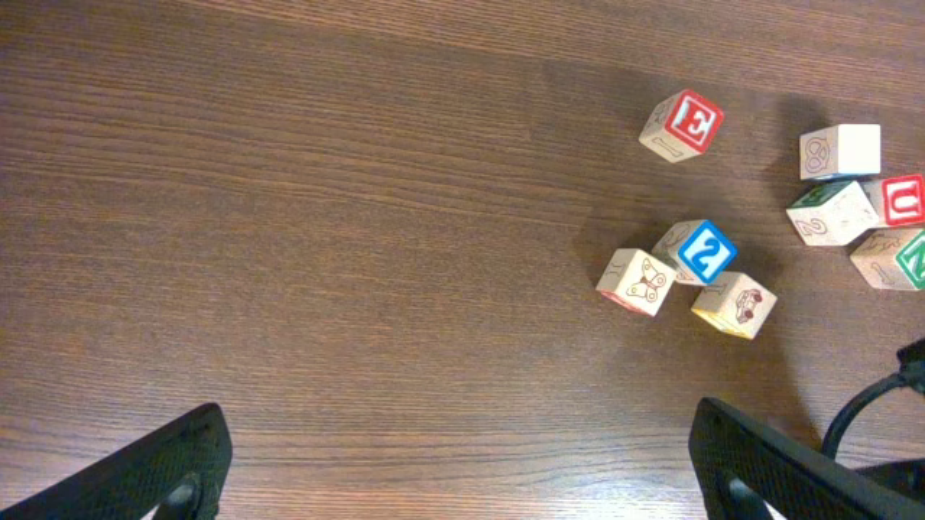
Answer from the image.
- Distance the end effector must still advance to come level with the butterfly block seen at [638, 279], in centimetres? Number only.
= 17.3
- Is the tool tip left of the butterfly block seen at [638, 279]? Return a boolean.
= true
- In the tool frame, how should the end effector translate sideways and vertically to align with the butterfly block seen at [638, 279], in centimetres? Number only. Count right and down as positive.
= 10.3, 5.9
